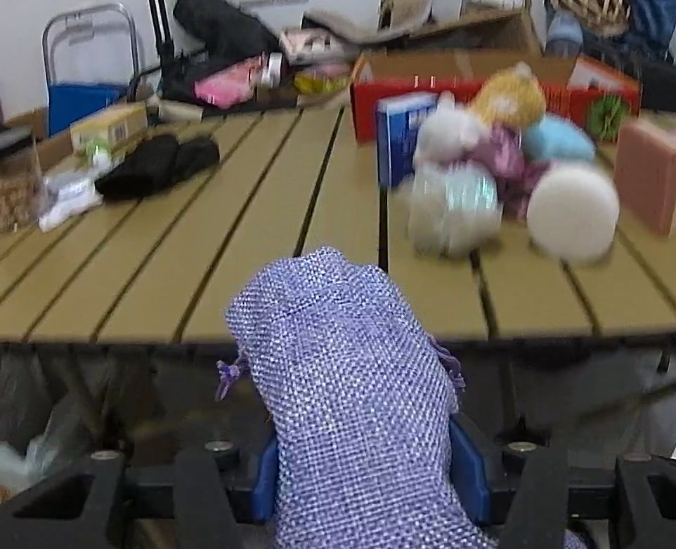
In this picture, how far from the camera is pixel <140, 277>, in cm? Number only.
36.0

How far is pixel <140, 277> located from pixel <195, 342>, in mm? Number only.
100

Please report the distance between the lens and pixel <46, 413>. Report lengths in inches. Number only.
25.2

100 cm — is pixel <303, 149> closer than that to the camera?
yes

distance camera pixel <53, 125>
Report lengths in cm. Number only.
121.1

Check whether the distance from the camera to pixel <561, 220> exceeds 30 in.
no

